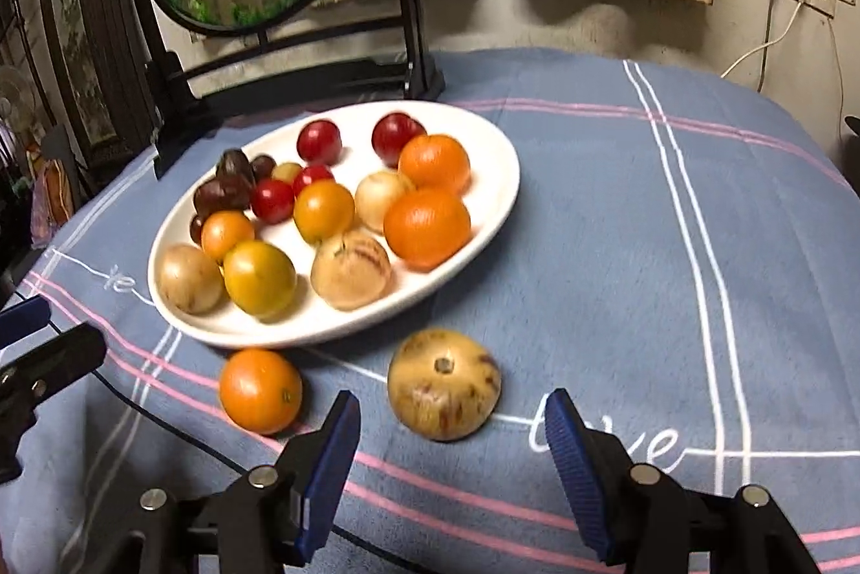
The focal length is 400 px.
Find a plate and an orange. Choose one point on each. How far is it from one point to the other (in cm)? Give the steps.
Plate: pixel (232, 320), depth: about 19.9 cm
Orange: pixel (429, 220), depth: about 18.8 cm
Gap in the image plane: about 12.4 cm
Depth gap = 19.9 - 18.8 = 1.1 cm
Total distance = sqrt(gap in the image plane^2 + depth gap^2) = sqrt(12.4^2 + 1.1^2) = 12.4 cm
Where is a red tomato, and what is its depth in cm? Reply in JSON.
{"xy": [271, 197], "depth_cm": 24.3}
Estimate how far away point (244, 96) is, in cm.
38.2
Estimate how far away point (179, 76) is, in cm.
35.3
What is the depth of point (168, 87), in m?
0.357
